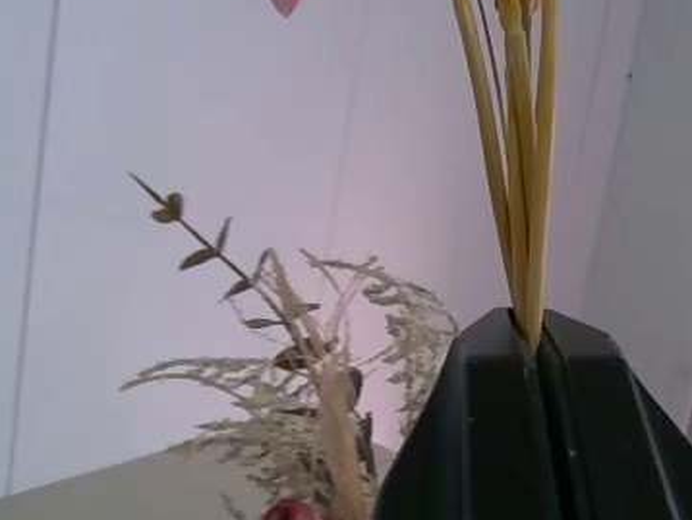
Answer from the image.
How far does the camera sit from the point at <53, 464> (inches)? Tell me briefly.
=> The camera sees the point at <53, 464> at a depth of 28.8 inches.
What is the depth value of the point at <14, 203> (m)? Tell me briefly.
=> The distance from the camera to the point at <14, 203> is 0.659 meters.
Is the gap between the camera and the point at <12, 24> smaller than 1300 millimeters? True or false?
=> true
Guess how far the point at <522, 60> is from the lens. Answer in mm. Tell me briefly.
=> From the lens, the point at <522, 60> is about 105 millimeters away.
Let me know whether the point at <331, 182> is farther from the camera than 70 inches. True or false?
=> false
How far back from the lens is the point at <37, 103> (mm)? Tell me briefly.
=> Measured from the camera, the point at <37, 103> is 657 millimeters away.
